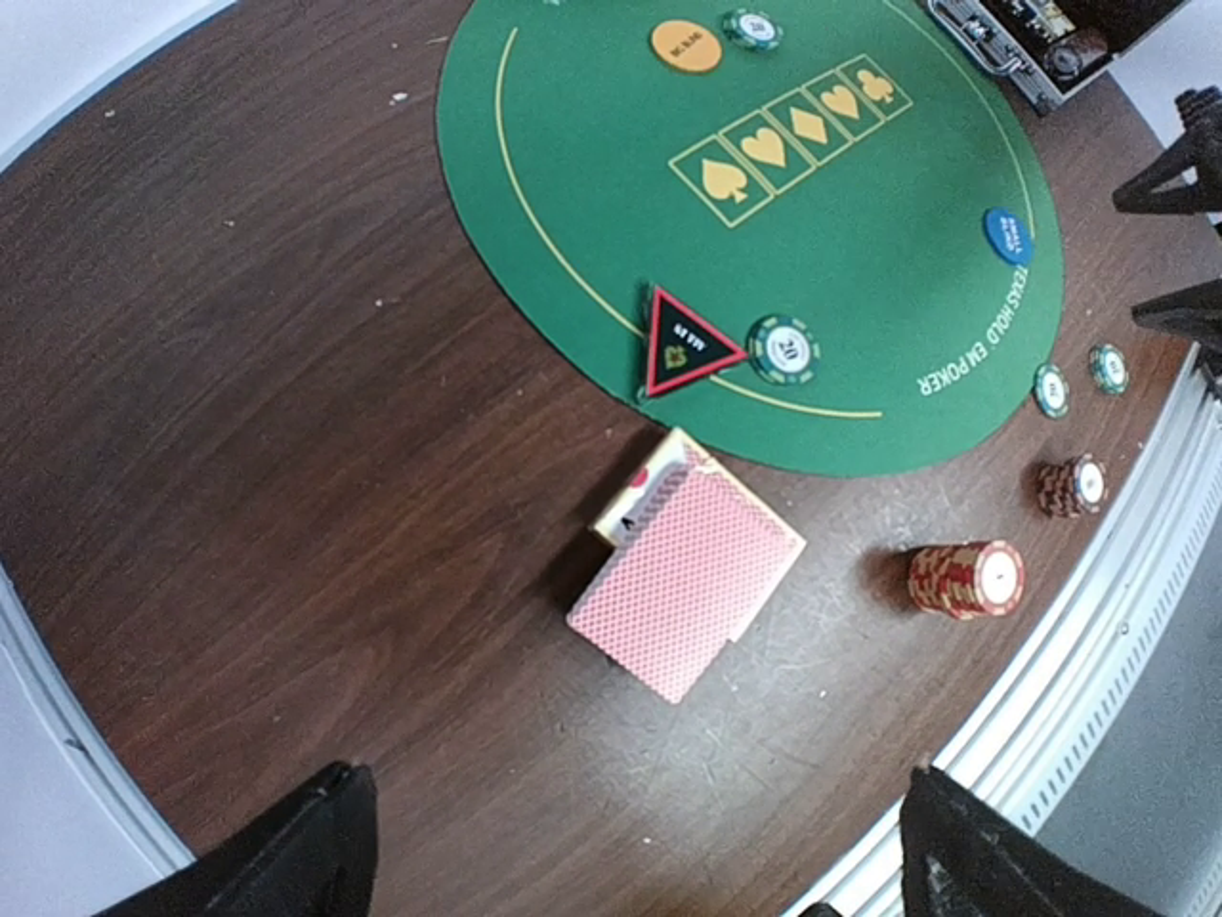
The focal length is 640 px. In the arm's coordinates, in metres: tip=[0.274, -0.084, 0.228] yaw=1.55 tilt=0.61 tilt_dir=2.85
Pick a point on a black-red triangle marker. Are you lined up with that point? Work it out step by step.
Black-red triangle marker: at (690, 348)
Going straight down, the gripper lands at: (551, 655)
Offset right in the image ≈ 0.068 m
Offset up in the image ≈ 0.157 m
Image right, in the arm's axes = (cos(yaw), sin(yaw)) = (cos(1.55), sin(1.55)) = (0.021, 1.000)
Image up, in the arm's axes = (-sin(yaw), cos(yaw)) = (-1.000, 0.021)
Move = offset right × image right + offset up × image up = 0.068 × (0.021, 1.000) + 0.157 × (-1.000, 0.021) = (-0.156, 0.071) m
New position = tip + move = (0.274, -0.084) + (-0.156, 0.071) = (0.118, -0.013) m
Length of the move = √((-0.156)² + 0.071²) = 0.171 m
Lined up (within 0.02 m)? 0.171 ≥ 0.02, so no
